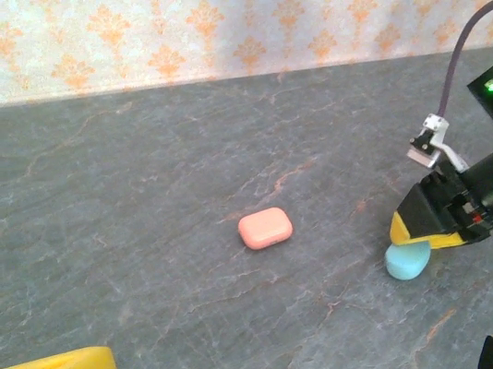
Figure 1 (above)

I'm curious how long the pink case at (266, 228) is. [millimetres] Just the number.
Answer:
61
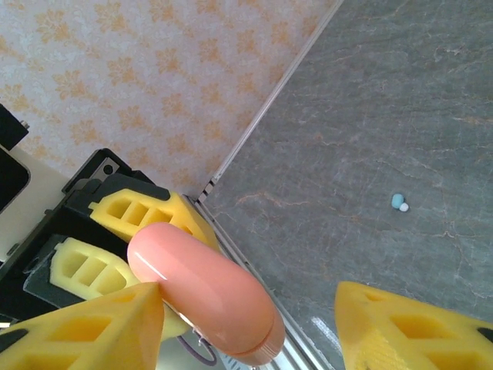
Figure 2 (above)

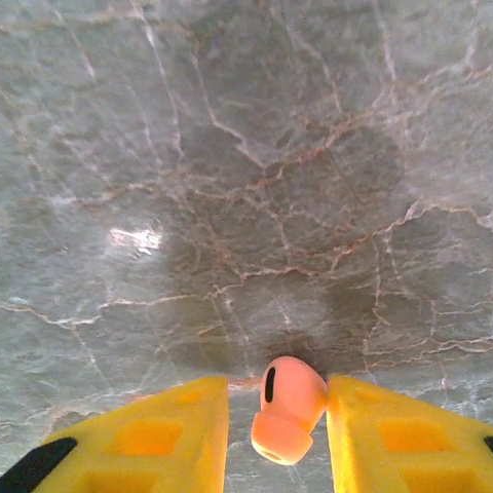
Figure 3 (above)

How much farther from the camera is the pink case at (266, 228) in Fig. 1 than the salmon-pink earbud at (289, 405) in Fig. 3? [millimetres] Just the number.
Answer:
328
